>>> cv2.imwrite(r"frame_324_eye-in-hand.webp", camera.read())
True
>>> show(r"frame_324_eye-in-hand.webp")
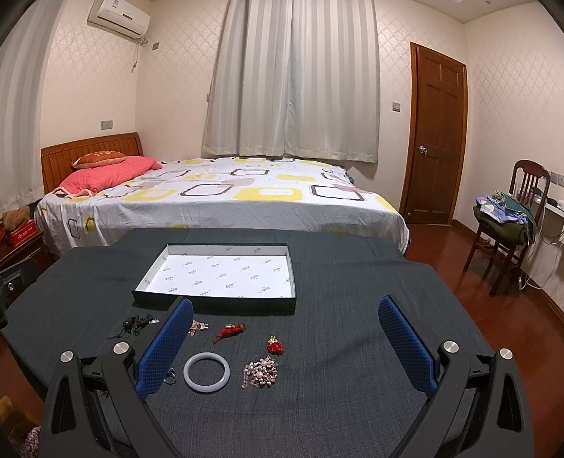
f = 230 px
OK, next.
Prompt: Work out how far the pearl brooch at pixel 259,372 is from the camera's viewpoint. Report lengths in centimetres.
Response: 26.8 cm

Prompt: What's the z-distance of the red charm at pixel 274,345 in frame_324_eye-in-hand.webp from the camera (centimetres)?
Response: 31.5 cm

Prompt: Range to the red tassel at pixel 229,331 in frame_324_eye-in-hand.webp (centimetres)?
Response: 33.9 cm

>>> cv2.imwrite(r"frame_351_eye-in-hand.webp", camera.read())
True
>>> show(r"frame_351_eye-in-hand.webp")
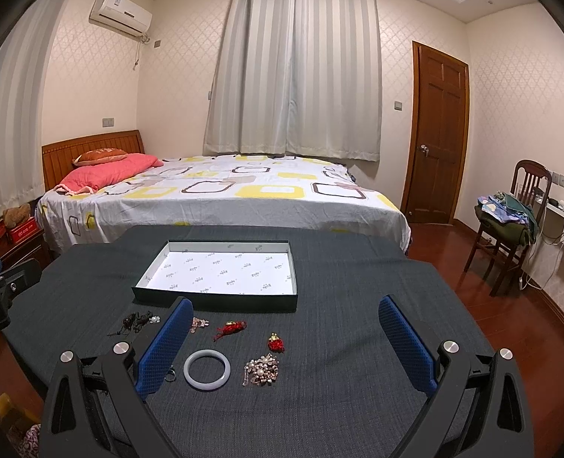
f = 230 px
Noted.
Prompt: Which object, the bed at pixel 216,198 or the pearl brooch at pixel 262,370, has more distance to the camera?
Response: the bed

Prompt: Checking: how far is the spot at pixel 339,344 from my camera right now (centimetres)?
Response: 32.2 cm

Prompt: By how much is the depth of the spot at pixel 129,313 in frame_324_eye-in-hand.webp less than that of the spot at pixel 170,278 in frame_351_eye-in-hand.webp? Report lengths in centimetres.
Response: 10.7 cm

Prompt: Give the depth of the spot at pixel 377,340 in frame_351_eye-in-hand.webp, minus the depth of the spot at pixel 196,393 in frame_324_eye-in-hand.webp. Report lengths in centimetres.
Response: 8.5 cm

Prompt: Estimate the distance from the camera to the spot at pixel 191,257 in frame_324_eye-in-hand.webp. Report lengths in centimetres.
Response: 56.2 cm

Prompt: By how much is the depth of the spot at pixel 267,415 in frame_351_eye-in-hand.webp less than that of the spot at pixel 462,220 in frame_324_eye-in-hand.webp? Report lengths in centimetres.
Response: 192.3 cm

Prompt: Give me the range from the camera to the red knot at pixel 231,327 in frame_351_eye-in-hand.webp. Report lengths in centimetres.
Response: 34.0 cm

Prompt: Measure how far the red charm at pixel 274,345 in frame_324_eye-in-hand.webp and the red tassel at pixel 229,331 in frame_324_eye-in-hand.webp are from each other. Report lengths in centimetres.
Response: 7.8 cm

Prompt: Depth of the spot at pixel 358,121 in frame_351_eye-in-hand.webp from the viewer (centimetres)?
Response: 185.7 cm

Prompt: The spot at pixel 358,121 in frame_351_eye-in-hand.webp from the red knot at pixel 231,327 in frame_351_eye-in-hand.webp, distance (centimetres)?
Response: 205.8 cm

